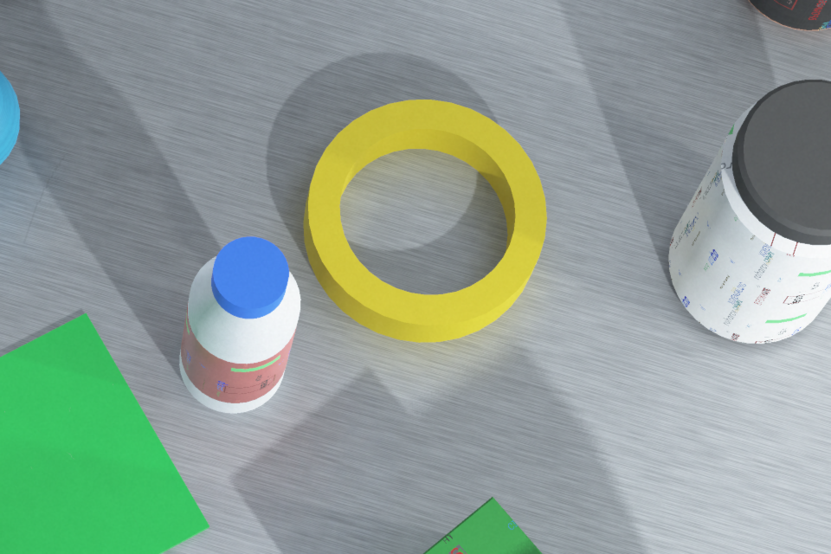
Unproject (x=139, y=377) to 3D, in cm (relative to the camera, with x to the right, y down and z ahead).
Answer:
(-11.7, 4.3, 139.5)

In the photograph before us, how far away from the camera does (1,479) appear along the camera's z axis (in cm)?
137.1

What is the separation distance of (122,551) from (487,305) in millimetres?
187

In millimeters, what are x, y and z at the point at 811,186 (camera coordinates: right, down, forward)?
(158, -36, 1307)

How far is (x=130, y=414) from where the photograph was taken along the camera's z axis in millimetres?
1386

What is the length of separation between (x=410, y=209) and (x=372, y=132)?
1.59 inches

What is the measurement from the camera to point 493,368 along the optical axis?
55.68 inches

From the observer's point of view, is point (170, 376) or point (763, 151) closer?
point (763, 151)

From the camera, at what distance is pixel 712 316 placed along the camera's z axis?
1411mm

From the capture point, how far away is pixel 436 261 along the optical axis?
1427 millimetres

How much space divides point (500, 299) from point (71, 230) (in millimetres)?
187

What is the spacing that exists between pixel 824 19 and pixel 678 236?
13.1 centimetres

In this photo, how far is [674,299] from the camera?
4.705ft

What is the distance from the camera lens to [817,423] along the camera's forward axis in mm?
1423

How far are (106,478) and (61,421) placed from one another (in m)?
0.031

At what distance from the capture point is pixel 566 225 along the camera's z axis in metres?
1.440

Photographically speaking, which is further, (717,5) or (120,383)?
(717,5)

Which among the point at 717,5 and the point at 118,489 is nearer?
the point at 118,489

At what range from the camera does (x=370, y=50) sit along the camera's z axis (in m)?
1.456

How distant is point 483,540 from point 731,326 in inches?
6.59

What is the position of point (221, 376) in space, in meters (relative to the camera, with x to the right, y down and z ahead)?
(-0.080, 0.041, 1.349)
